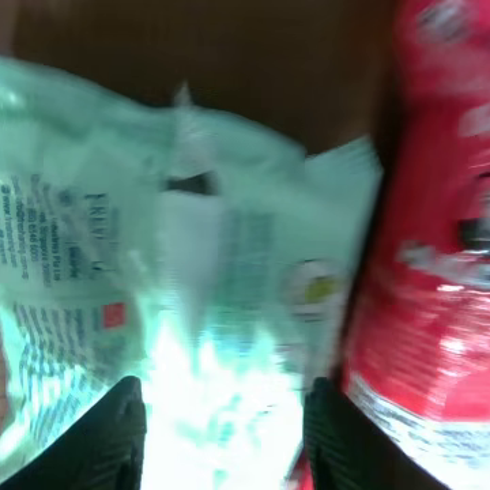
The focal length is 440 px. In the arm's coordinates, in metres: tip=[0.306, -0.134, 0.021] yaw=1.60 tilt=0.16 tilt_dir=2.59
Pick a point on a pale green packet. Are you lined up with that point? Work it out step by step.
Pale green packet: at (177, 233)
Where the gripper would land: (214, 384)
Error right in the image ≈ -0.008 m
Error up in the image ≈ 0.036 m
Image right, in the arm's axes = (cos(yaw), sin(yaw)) = (cos(1.60), sin(1.60)) = (-0.029, 1.000)
Image up, in the arm's axes = (-sin(yaw), cos(yaw)) = (-1.000, -0.029)
Move = error right × image right + error up × image up = -0.008 × (-0.029, 1.000) + 0.036 × (-1.000, -0.029) = (-0.036, -0.009) m
New position = tip + move = (0.306, -0.134) + (-0.036, -0.009) = (0.270, -0.143) m
Distance to move = √((-0.036)² + (-0.009)²) = 0.037 m
Lined up (within 0.02 m)? 0.037 ≥ 0.02, so no
